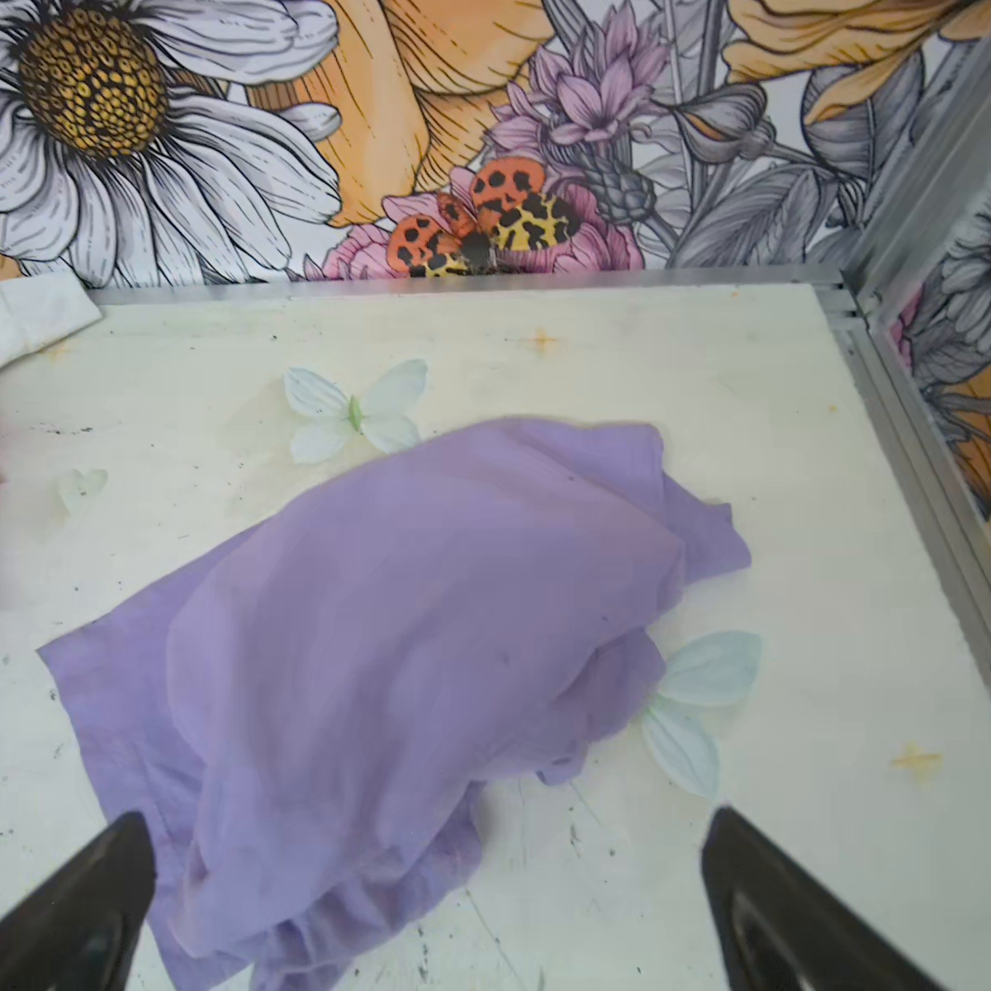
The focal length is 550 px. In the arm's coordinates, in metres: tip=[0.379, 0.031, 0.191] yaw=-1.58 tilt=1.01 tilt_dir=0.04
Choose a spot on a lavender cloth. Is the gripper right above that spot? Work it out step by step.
Lavender cloth: pixel (400, 648)
Where the gripper would land: (452, 864)
Gap right in the picture ≈ -0.018 m
Gap up in the picture ≈ 0.072 m
Picture right, in the arm's axes = (cos(yaw), sin(yaw)) = (cos(-1.58), sin(-1.58)) = (-0.009, -1.000)
Picture up, in the arm's axes = (-sin(yaw), cos(yaw)) = (1.000, -0.009)
Move = gap right × picture right + gap up × picture up = -0.018 × (-0.009, -1.000) + 0.072 × (1.000, -0.009) = (0.072, 0.017) m
New position = tip + move = (0.379, 0.031) + (0.072, 0.017) = (0.451, 0.048) m
Length of the move = √(0.072² + 0.017²) = 0.074 m
Lined up (within 0.02 m)? 0.074 ≥ 0.02, so no
